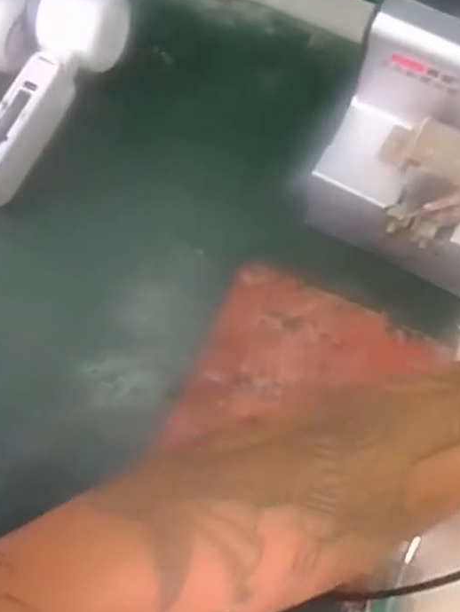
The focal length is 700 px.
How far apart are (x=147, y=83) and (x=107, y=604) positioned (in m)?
0.344

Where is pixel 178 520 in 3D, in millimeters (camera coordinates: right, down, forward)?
(-18, 74, 251)

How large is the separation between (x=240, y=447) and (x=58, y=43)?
0.304 meters

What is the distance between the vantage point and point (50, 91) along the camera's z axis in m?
0.445

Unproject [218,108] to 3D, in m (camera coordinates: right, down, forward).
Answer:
(-0.009, -0.140, 0.481)

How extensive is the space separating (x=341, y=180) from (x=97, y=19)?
0.204 m

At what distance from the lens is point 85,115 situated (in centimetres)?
46.6

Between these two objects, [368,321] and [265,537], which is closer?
[265,537]

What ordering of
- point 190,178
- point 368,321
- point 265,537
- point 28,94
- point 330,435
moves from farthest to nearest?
point 190,178
point 28,94
point 368,321
point 330,435
point 265,537

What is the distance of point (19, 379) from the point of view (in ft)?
1.482

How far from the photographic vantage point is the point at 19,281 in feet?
1.480

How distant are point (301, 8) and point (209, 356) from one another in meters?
0.272

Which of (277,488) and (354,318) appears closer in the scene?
(277,488)

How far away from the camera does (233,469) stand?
0.269 m

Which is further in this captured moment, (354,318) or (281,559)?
(354,318)

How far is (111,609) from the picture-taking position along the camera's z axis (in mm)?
243

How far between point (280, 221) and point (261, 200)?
0.78 inches

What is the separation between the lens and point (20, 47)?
0.462 meters

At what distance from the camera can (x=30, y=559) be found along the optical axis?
0.242 m

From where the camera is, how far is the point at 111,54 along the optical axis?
465 millimetres

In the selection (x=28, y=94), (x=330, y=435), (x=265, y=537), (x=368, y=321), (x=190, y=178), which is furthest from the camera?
(x=190, y=178)

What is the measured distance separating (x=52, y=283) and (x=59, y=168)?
77 millimetres

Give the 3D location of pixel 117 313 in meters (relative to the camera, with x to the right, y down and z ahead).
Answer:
(-0.075, 0.004, 0.469)
